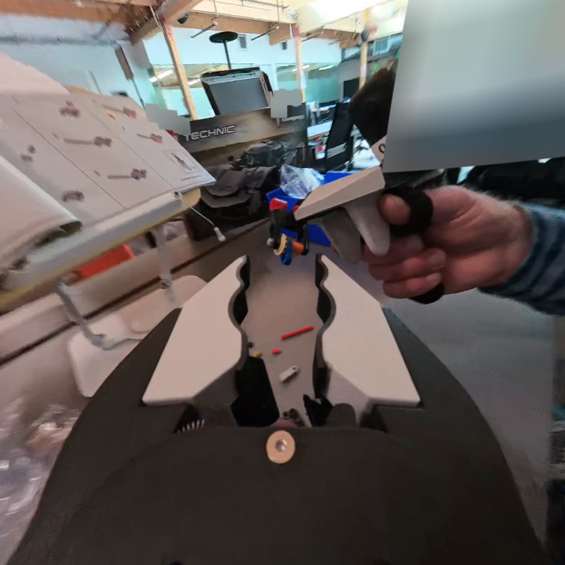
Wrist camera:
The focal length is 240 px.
Measured from the camera, the farther of the instruction booklet at (x=101, y=159) and the surface at (x=79, y=265) is the instruction booklet at (x=101, y=159).
The camera depth at the surface at (x=373, y=424) is 2.4 inches.
Relative to the camera, the surface at (x=24, y=14) sits at a depth of 166.3 inches.
Taking the surface at (x=20, y=359) as the reference, the surface at (x=10, y=3) is farther away by 143.3 inches.
The camera depth at the surface at (x=195, y=14) is 196.1 inches.
The range from the camera to the surface at (x=126, y=231) is 11.2 inches.
